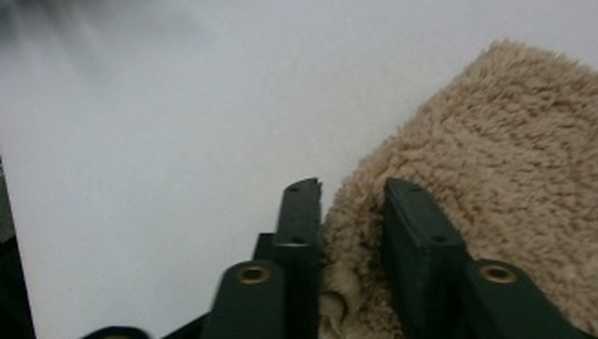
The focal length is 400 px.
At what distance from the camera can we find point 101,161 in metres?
0.186

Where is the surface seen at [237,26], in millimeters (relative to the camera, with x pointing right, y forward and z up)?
(-33, 221, 78)

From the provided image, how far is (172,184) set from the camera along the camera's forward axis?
169 millimetres

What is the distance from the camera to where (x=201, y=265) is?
144 mm

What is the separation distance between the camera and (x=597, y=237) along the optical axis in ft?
0.282

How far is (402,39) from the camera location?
0.613 ft

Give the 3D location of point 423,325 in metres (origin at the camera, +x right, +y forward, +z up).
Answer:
(0.023, 0.069, -0.028)

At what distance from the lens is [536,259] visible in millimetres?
86

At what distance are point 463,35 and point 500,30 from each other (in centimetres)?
1.6

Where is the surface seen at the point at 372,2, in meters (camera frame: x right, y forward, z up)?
(0.039, 0.207, 0.086)

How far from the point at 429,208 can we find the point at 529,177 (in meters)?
0.034

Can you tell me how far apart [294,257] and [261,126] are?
0.109 meters

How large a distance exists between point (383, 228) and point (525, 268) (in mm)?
33

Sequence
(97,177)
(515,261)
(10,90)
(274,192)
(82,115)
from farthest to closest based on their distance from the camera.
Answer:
1. (10,90)
2. (82,115)
3. (97,177)
4. (274,192)
5. (515,261)

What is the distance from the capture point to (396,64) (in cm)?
17.9

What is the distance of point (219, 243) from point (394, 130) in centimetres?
8.1

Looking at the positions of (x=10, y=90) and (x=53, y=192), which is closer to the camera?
(x=53, y=192)

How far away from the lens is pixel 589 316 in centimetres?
7.9

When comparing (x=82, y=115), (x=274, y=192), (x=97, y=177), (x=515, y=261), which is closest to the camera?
(x=515, y=261)

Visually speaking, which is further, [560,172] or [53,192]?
[53,192]

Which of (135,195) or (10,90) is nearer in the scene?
(135,195)

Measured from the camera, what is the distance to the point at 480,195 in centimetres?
9.6

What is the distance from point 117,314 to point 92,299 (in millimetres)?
14
